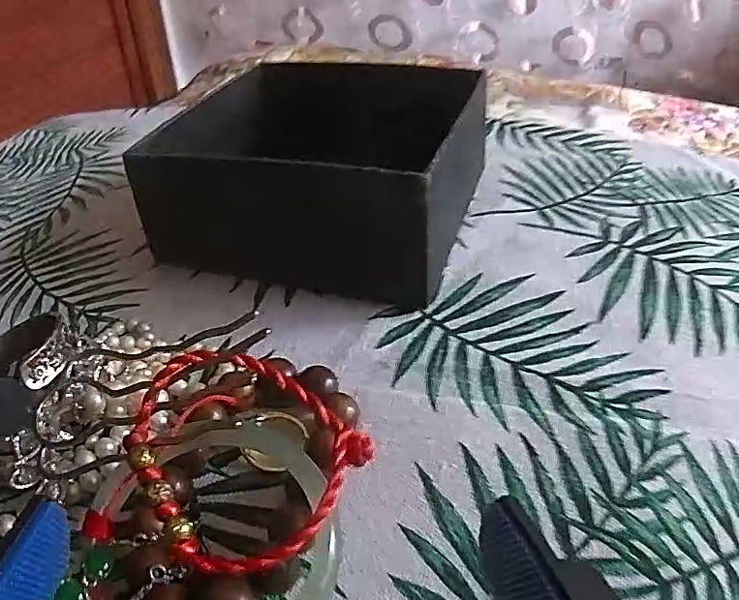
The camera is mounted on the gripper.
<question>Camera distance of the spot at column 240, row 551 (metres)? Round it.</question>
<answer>about 0.15 m</answer>
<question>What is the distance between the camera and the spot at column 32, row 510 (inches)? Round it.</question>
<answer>about 4 in</answer>
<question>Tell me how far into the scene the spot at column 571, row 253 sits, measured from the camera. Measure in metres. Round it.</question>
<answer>about 0.25 m</answer>
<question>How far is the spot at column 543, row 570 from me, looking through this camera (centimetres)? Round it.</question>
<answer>about 9 cm</answer>
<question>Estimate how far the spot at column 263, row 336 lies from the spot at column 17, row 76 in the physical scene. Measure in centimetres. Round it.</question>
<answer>about 107 cm</answer>
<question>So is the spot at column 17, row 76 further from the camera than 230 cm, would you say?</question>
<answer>no</answer>
